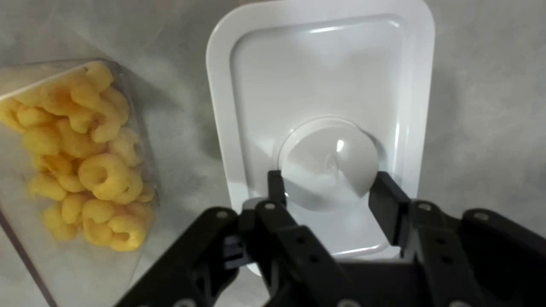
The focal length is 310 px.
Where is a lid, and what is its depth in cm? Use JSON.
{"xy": [319, 64], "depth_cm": 14.8}
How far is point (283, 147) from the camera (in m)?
0.160
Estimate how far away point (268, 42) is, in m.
0.142
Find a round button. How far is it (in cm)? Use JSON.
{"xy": [329, 165], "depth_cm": 15.8}
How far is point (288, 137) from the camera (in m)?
0.160
